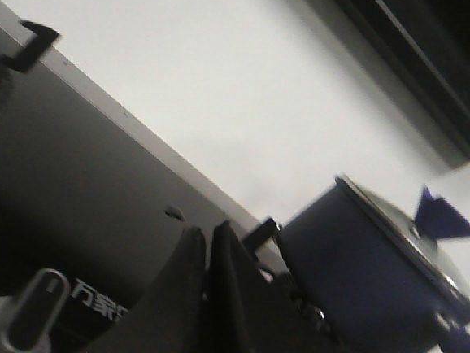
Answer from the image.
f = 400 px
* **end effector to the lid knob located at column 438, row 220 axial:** 19.9 centimeters
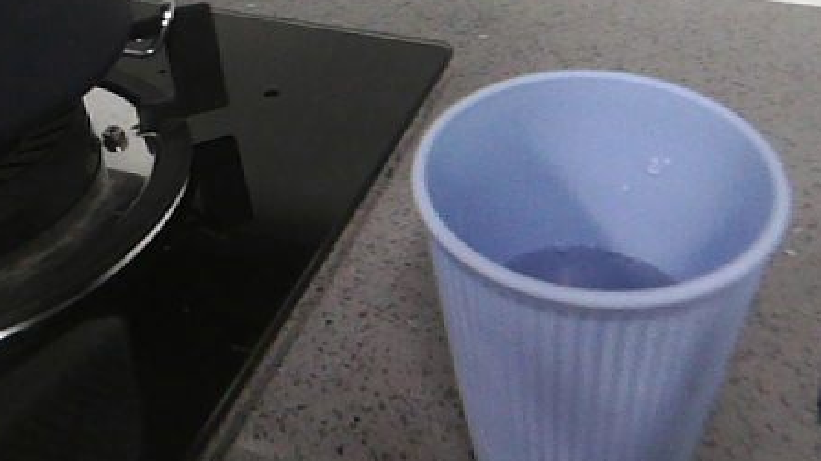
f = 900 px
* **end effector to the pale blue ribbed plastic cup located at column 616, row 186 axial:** 12.4 centimeters
